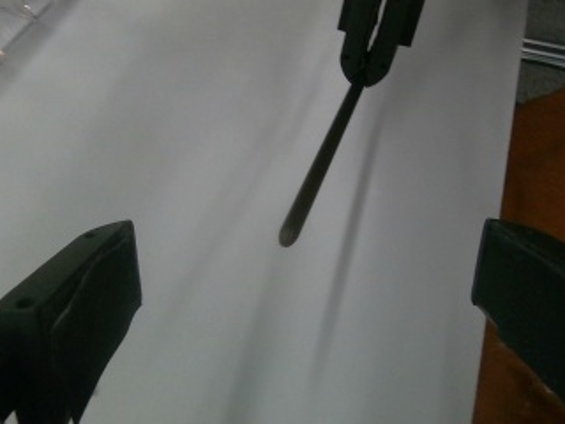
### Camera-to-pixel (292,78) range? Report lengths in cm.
about 24.5 centimeters

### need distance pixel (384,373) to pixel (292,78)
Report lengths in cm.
about 17.8 centimeters

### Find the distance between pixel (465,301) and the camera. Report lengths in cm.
about 18.8 centimeters

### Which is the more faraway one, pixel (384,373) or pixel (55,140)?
pixel (55,140)

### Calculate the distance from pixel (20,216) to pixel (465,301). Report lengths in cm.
about 23.6 centimeters

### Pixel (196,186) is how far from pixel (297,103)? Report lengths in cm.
about 8.2 centimeters

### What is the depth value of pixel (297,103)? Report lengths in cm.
about 23.7 centimeters

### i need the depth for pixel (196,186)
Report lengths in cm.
about 21.2 centimeters

